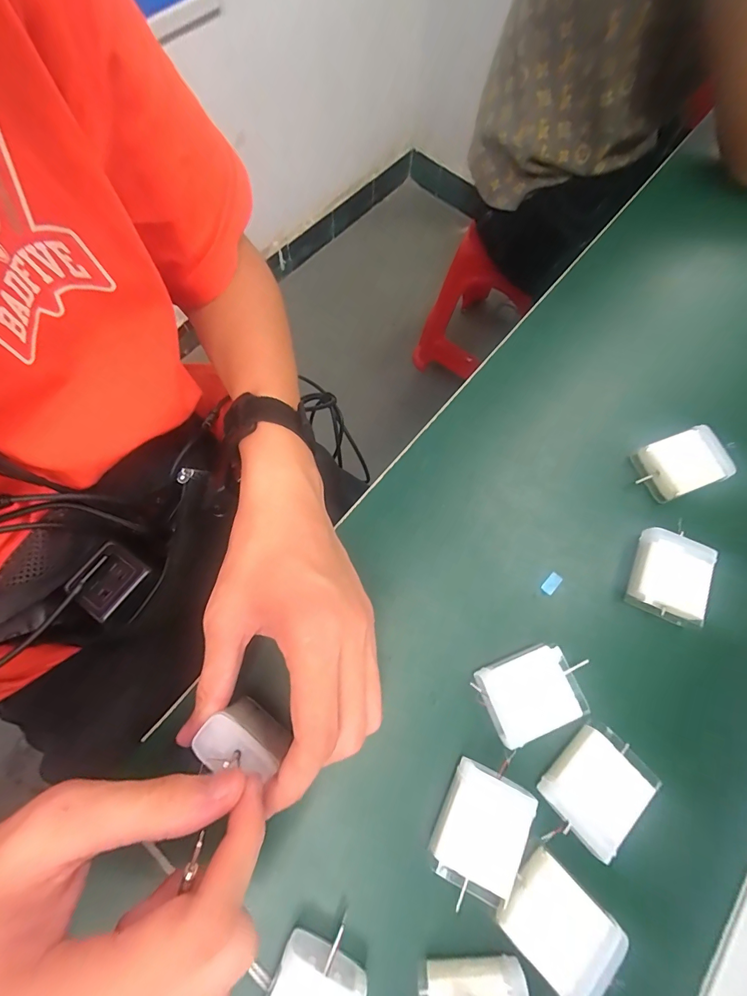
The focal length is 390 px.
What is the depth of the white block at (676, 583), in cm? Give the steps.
Edges: (682, 535), (662, 617)
True size ≈ 5.4 cm
Size in the image = √((682 - 662)² + (617 - 535)²) = 84 px
Depth = focal length × true size / size in the image = 390 × 5.4 / 84 = 25.1 cm
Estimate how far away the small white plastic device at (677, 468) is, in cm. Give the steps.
Edges: (636, 484), (726, 449)
True size ≈ 6.8 cm
Size in the image = √((726 - 636)² + (484 - 449)²) = 97 px
Depth = focal length × true size / size in the image = 390 × 6.8 / 97 = 27.3 cm
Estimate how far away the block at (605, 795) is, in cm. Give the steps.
Edges: (557, 756), (637, 822)
True size ≈ 5.6 cm
Size in the image = √((637 - 557)² + (822 - 756)²) = 104 px
Depth = focal length × true size / size in the image = 390 × 5.6 / 104 = 21.0 cm
